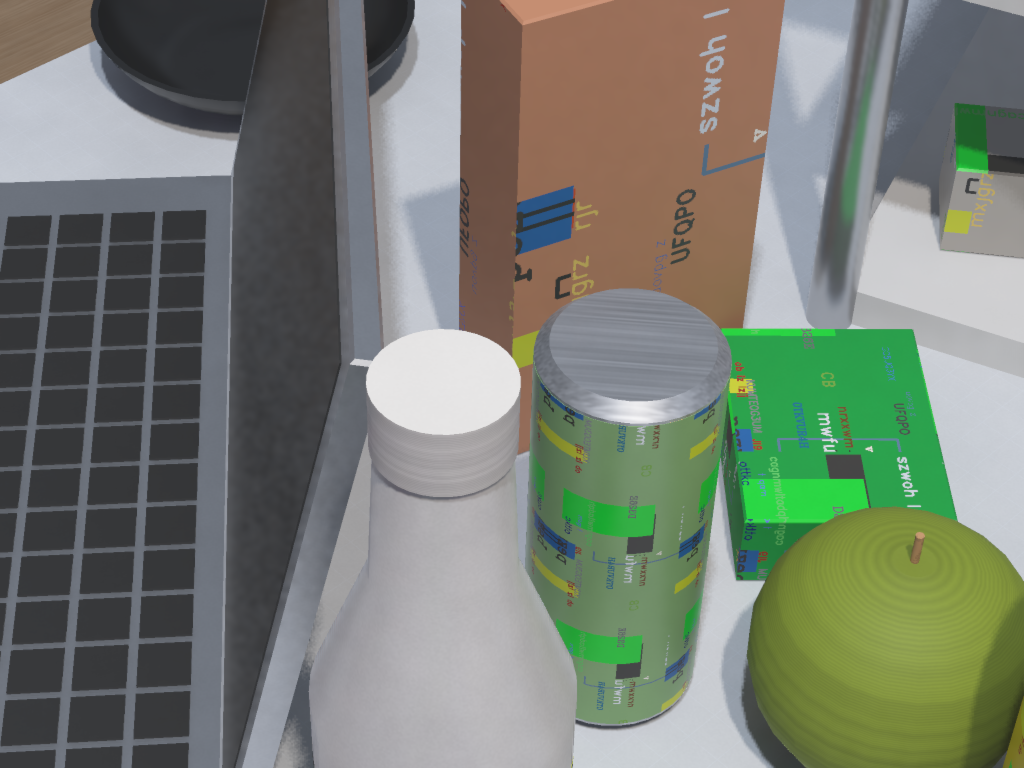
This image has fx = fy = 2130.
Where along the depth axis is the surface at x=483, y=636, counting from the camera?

Around 0.443 meters.

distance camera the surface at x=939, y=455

Around 0.689 meters.

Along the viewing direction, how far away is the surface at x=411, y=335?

Around 0.423 meters.

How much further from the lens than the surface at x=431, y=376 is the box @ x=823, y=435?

Around 0.280 meters.

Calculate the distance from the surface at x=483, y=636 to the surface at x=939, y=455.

Around 0.287 meters.

